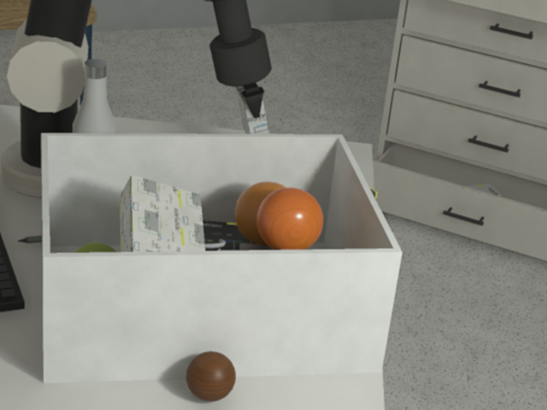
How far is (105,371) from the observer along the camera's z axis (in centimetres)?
133.4

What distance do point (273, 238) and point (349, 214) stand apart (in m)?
0.151

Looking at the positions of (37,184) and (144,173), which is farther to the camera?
(37,184)

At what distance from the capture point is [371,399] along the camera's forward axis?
135.9 cm

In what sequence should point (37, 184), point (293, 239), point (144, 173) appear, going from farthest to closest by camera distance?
1. point (37, 184)
2. point (144, 173)
3. point (293, 239)

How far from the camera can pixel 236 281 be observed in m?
1.304

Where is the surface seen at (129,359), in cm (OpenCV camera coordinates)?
(-16.5, 17.6, 133.2)

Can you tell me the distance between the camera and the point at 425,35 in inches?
115.82

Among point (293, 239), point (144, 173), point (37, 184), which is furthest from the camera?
point (37, 184)

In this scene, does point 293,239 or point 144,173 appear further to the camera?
point 144,173

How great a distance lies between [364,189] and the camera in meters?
1.448

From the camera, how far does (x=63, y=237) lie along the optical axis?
5.165 ft

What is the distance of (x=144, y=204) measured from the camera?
4.578 ft

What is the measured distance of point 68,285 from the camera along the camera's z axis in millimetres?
1269

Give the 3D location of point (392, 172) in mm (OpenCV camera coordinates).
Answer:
(304, -84, 2983)

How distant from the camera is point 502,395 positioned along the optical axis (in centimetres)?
243.8

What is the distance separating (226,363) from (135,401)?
0.112 m

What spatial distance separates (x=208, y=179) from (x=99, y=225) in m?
0.160

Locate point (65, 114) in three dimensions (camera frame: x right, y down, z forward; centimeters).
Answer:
(-29.9, -12.9, 167.0)

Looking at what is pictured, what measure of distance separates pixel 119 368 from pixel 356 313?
0.922 ft

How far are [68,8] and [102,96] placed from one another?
0.130 metres

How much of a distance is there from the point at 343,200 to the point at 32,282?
1.378 feet
